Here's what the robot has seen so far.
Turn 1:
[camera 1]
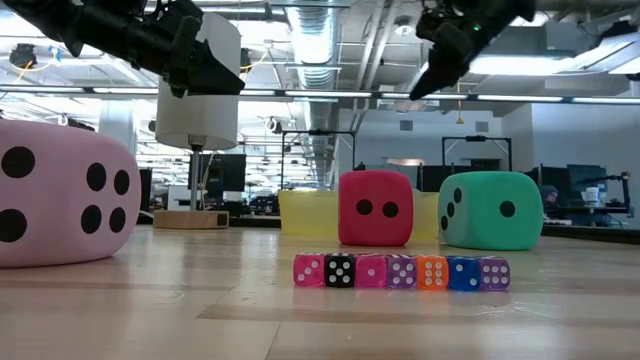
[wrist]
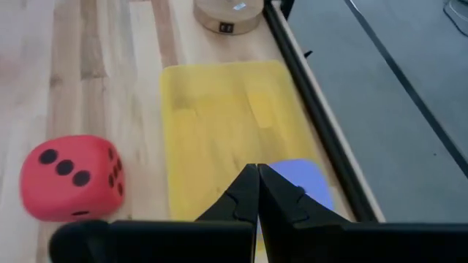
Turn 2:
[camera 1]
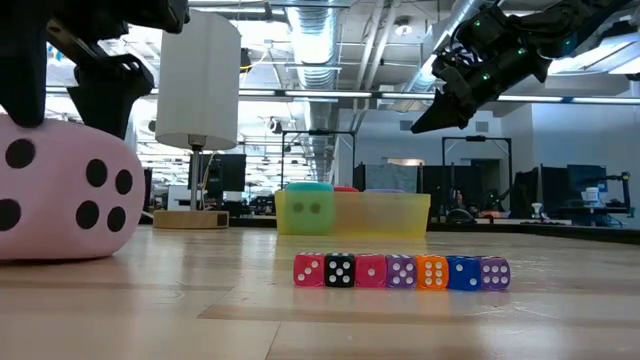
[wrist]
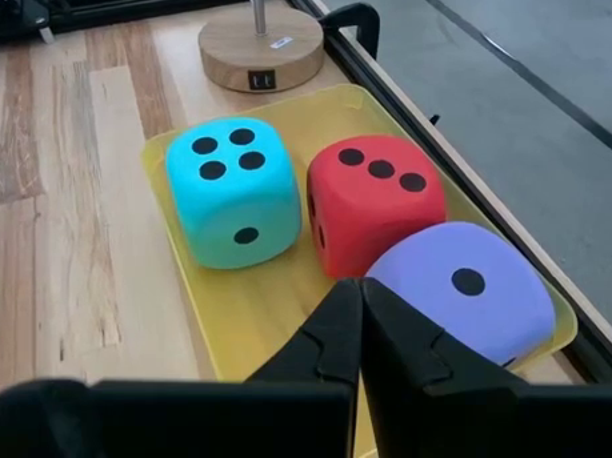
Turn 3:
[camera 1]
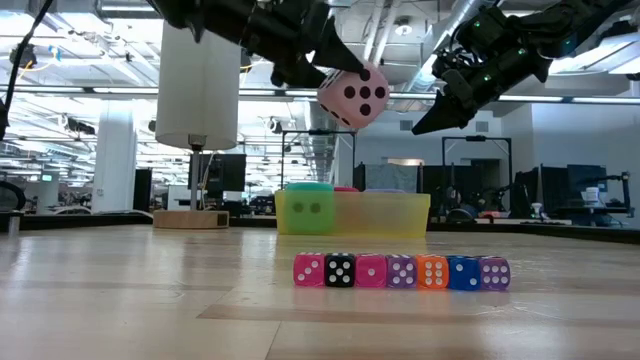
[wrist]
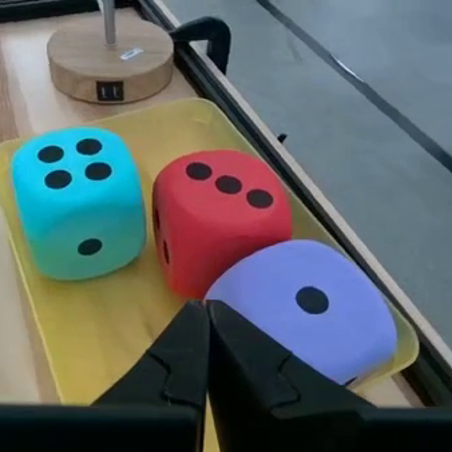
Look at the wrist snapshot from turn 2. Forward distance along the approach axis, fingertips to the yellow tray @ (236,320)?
roughly 6.3 inches

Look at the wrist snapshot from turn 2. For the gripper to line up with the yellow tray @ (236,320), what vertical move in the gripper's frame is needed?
down: 4.5 inches

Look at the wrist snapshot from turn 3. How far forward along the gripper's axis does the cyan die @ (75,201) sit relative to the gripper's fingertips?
roughly 6.3 inches

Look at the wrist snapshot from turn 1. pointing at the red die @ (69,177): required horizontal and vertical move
left: 7.0 inches; down: 2.8 inches

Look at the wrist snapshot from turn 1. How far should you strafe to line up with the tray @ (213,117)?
left: 1.8 inches

